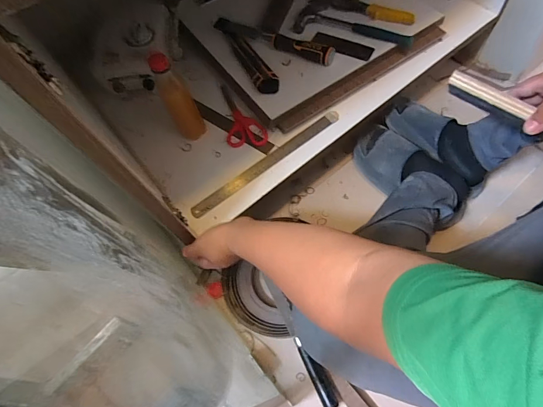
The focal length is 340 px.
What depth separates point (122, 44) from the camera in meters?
0.738

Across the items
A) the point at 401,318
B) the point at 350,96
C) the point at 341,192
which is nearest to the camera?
the point at 401,318

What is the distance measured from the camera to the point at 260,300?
2.145ft

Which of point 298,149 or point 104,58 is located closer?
point 298,149

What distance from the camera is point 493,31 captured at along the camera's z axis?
2.532 ft

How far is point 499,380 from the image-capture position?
0.495ft

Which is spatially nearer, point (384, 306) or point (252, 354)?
point (384, 306)

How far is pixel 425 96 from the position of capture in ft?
2.875

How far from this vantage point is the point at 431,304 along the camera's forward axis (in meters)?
0.197

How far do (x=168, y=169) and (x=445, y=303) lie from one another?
1.914 ft

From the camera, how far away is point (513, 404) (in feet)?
0.469

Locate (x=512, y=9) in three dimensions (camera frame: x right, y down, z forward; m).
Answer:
(0.553, -0.446, 0.714)

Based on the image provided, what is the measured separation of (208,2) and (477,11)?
646mm

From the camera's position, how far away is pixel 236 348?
652mm

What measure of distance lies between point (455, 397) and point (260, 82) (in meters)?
0.618

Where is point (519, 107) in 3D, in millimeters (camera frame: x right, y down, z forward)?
(336, -130, 421)

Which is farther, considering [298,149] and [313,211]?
[313,211]

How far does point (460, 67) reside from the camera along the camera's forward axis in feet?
2.911

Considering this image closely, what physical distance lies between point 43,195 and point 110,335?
1.510ft

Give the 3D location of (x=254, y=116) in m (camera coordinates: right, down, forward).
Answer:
(-0.032, -0.175, 0.683)

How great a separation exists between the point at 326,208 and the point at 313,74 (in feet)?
0.934

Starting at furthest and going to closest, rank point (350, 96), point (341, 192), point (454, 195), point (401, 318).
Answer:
1. point (341, 192)
2. point (350, 96)
3. point (454, 195)
4. point (401, 318)

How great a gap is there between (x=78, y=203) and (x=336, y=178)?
21.47 inches
